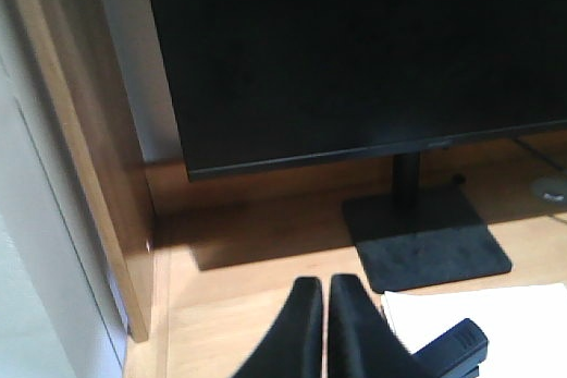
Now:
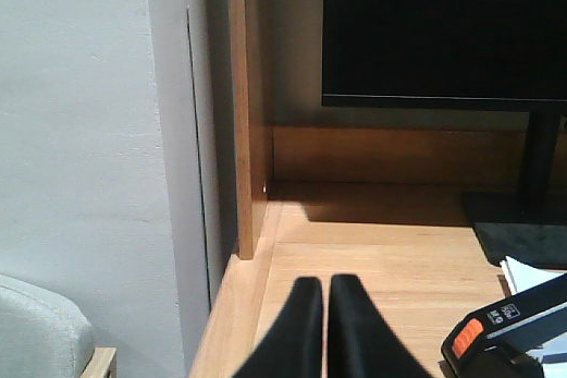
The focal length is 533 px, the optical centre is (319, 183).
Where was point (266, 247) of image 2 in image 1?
[160, 319]
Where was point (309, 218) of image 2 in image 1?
[200, 267]
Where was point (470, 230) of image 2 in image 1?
[354, 250]
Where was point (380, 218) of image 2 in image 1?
[269, 251]
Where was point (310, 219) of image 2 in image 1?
[201, 268]
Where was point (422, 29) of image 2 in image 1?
[279, 98]
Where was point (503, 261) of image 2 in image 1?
[383, 295]
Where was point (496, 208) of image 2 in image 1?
[375, 219]
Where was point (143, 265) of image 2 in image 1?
[35, 370]
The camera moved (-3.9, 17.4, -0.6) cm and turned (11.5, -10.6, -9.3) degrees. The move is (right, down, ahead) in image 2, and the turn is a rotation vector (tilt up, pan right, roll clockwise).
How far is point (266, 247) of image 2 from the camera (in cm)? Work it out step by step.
In image 1: (160, 319)
Lens distortion: small
With the camera's turn undone = (160, 319) rotated by (-11.5, 10.6, 9.3) degrees = (227, 411)
Disparity in y = 411 - 247 = 164 px
Pixels from centre = 411 - 183 = 228 px
Depth = (focal length · move down - pixels from centre · move ahead) / disparity = (533 · 17.4 - 228 · (-0.6)) / 164 = (9274.2 - (-136.8)) / 164 = 9411 / 164 = 57.4 cm
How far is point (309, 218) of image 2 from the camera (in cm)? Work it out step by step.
In image 1: (200, 267)
Lens distortion: small
With the camera's turn undone = (200, 267) rotated by (-11.5, 10.6, 9.3) degrees = (276, 364)
Disparity in y = 364 - 218 = 146 px
Pixels from centre = 364 - 183 = 181 px
Depth = (focal length · move down - pixels from centre · move ahead) / disparity = (533 · 17.4 - 181 · (-0.6)) / 146 = (9274.2 - (-108.6)) / 146 = 9382.8 / 146 = 64.3 cm
